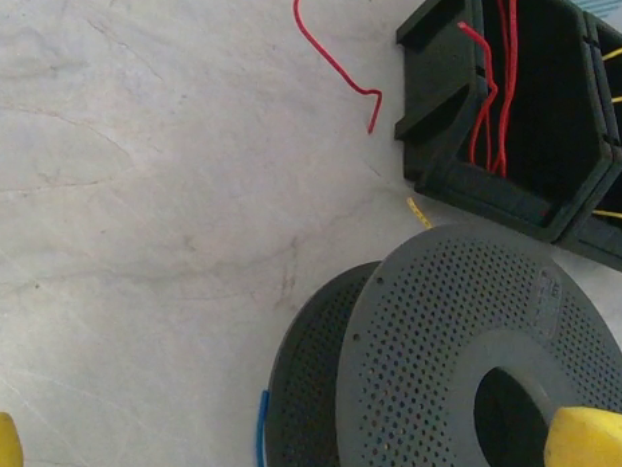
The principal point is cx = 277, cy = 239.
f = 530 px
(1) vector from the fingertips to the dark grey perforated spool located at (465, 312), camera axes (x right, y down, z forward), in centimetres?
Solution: (8.8, -0.1, 15.6)
